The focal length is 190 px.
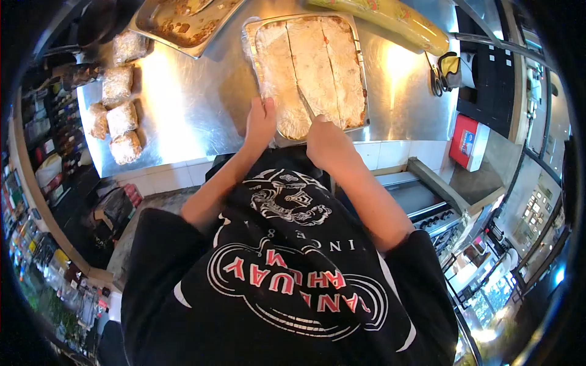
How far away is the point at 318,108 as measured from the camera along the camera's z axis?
438 millimetres

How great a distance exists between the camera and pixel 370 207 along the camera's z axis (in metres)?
0.26

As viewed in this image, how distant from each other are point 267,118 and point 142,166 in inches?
18.24

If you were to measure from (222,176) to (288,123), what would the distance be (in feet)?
0.69

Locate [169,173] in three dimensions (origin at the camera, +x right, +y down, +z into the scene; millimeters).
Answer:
(-947, -71, 1284)

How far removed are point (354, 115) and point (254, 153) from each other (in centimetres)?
27.9

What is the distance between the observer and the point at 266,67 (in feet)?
1.18

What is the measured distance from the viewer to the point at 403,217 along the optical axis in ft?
0.86

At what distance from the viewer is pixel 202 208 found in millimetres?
322

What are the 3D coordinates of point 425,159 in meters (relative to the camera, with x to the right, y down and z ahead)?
(1.533, -0.257, 1.691)

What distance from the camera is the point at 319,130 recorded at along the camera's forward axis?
0.29 meters

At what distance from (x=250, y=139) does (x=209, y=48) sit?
0.964 feet

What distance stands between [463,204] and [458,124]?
106.8 centimetres

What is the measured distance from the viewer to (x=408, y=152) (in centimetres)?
160.4

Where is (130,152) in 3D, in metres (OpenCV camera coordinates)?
(-0.456, -0.085, 0.393)

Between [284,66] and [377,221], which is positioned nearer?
[377,221]

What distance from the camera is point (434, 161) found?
5.619 feet

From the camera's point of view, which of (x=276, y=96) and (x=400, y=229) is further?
(x=276, y=96)

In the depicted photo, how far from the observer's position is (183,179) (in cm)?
134.3

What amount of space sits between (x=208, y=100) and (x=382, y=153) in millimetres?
1474
